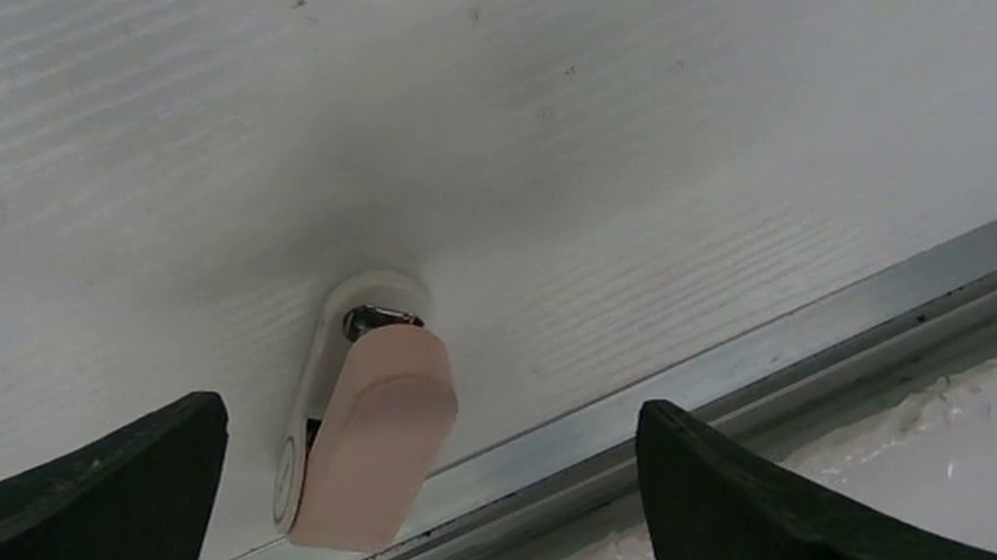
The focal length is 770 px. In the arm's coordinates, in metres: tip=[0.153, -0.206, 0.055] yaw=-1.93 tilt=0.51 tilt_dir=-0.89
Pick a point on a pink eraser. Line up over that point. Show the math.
Pink eraser: at (369, 445)
Spot straight below the gripper: (427, 410)
Error right in the picture ≈ -0.011 m
Error up in the picture ≈ -0.007 m
Picture right, in the arm's axes = (cos(yaw), sin(yaw)) = (cos(-1.93), sin(-1.93)) = (-0.352, -0.936)
Picture up, in the arm's axes = (-sin(yaw), cos(yaw)) = (0.936, -0.352)
Move = error right * picture right + error up * picture up = -0.011 * (-0.352, -0.936) + (-0.007) * (0.936, -0.352) = (-0.003, 0.013) m
Target = tip + move = (0.153, -0.206) + (-0.003, 0.013) = (0.150, -0.193) m
Length of the move = sqrt((-0.003)^2 + 0.013^2) = 0.013 m
Lined up before moving (within 0.02 m)? 0.013 < 0.02, so yes
